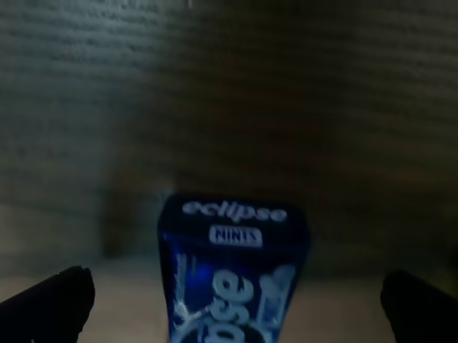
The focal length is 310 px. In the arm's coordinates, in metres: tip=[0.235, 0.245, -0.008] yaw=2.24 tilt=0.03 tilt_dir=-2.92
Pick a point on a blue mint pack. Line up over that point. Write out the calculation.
Blue mint pack: at (231, 262)
Where the gripper would land: (241, 270)
Error right in the image ≈ -0.002 m
Error up in the image ≈ 0.020 m
Image right, in the arm's axes = (cos(yaw), sin(yaw)) = (cos(2.24), sin(2.24)) = (-0.620, 0.784)
Image up, in the arm's axes = (-sin(yaw), cos(yaw)) = (-0.784, -0.620)
Move = error right * image right + error up * image up = -0.002 * (-0.620, 0.784) + 0.020 * (-0.784, -0.620) = (-0.014, -0.014) m
New position = tip + move = (0.235, 0.245) + (-0.014, -0.014) = (0.221, 0.231) m
Length of the move = sqrt((-0.014)^2 + (-0.014)^2) = 0.01980 m
Already lined up (within 0.02 m)? 0.01980 < 0.02, so yes
